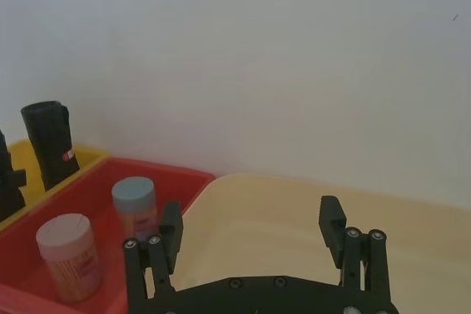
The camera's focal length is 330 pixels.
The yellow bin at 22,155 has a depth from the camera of 50.8 cm.
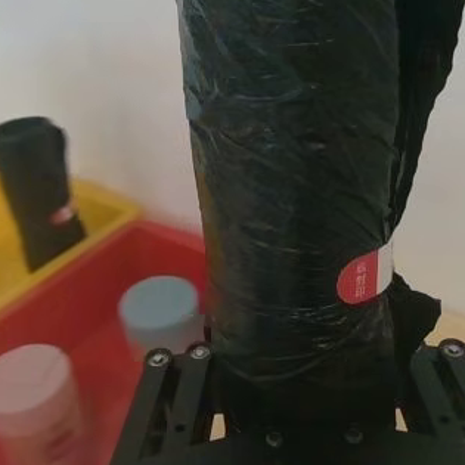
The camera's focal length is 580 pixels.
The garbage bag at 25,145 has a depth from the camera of 40.1 cm.
